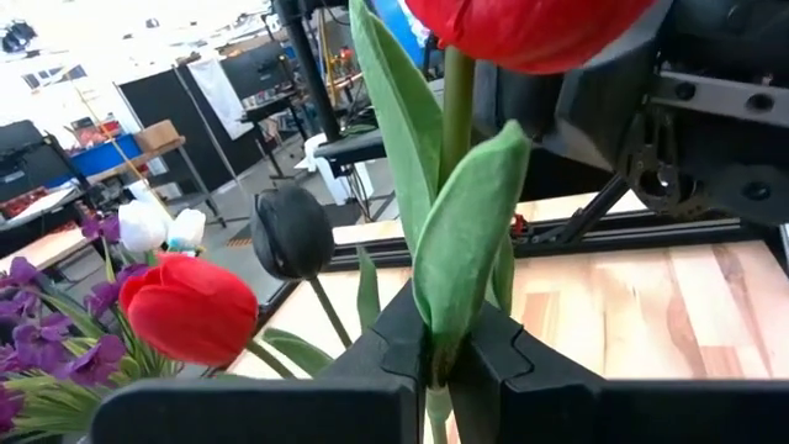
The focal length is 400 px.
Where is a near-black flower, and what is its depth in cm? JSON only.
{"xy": [291, 227], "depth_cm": 17.7}
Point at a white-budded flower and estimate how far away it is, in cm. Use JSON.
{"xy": [143, 226], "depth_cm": 35.0}
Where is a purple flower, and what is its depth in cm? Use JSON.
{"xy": [89, 370], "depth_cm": 23.1}
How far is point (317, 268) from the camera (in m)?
0.18
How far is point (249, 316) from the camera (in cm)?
15.8
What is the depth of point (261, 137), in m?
4.89
